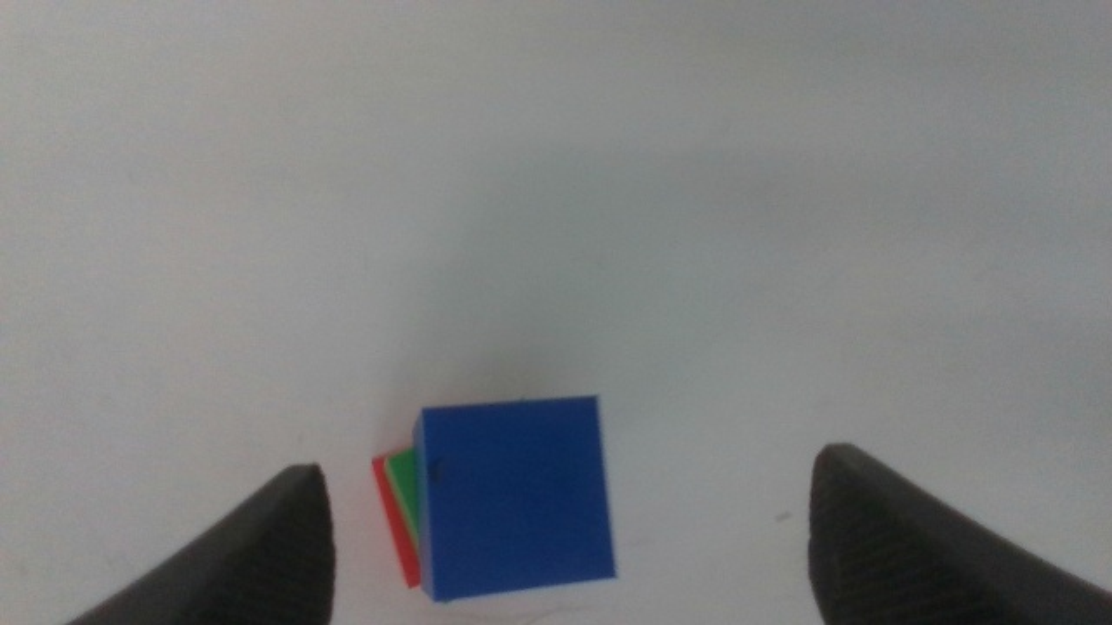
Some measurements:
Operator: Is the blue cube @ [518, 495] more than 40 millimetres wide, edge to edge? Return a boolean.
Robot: true
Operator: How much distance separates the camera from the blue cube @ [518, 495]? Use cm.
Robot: I'd say 21.9 centimetres.
